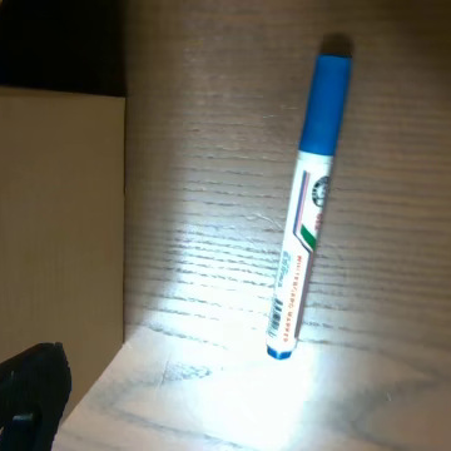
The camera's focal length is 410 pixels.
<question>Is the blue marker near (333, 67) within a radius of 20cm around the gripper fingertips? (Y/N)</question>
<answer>Y</answer>
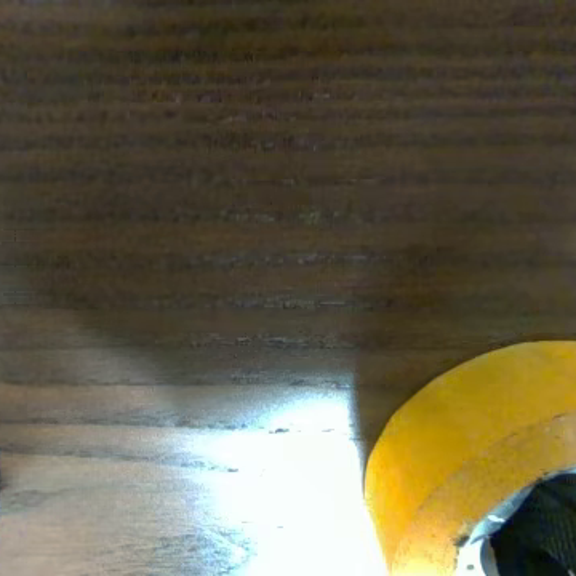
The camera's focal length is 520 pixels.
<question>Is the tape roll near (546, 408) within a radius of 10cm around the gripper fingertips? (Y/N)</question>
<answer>Y</answer>
